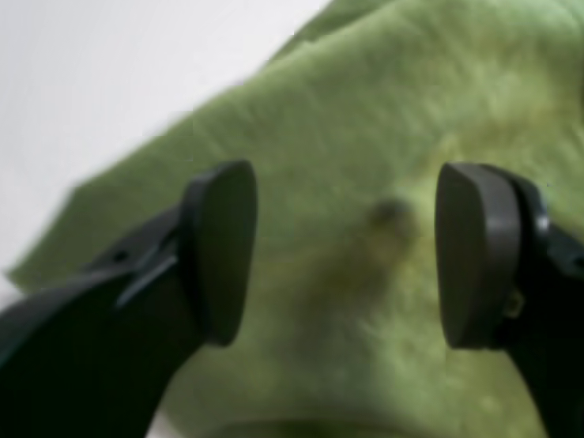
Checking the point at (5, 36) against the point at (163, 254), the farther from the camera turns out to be the point at (5, 36).
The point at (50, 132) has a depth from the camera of 20.4 centimetres.
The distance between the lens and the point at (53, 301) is 6.6 centimetres.
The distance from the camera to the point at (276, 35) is 18.4 centimetres.
